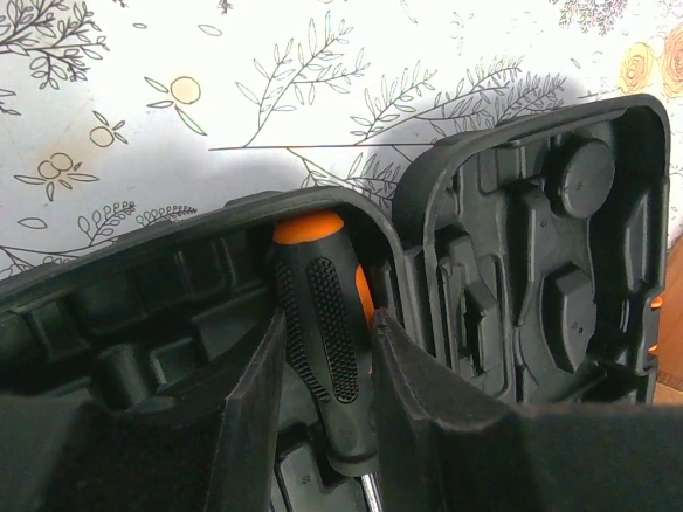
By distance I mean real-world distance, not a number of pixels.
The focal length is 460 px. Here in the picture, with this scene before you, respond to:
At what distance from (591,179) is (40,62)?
0.21 m

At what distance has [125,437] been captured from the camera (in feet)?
0.12

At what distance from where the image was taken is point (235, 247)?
14.2 cm

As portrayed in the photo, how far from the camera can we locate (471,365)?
20.0 cm

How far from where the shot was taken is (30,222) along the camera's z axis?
0.12 metres

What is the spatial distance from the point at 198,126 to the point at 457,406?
0.11 metres

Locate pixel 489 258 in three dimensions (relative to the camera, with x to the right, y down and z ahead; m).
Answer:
(0.065, 0.001, 0.200)

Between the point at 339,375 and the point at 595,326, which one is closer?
the point at 339,375

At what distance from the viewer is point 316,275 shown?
13.2cm

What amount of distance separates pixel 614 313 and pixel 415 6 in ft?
0.62

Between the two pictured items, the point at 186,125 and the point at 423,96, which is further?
the point at 423,96

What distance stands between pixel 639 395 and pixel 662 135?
0.15m

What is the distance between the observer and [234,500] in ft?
0.21

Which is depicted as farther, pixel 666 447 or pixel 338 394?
pixel 338 394

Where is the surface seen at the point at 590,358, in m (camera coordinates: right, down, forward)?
(0.143, 0.059, 0.261)

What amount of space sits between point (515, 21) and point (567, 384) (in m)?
0.19

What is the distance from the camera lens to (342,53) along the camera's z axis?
0.15 meters

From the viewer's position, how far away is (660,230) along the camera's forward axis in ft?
0.71

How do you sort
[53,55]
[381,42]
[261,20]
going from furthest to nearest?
[381,42], [261,20], [53,55]

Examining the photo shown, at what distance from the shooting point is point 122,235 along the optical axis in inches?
5.31

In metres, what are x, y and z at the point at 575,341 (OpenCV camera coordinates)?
(0.121, 0.044, 0.233)

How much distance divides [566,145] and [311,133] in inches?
4.51

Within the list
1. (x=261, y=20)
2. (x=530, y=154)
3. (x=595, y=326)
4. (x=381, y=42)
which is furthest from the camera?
(x=595, y=326)
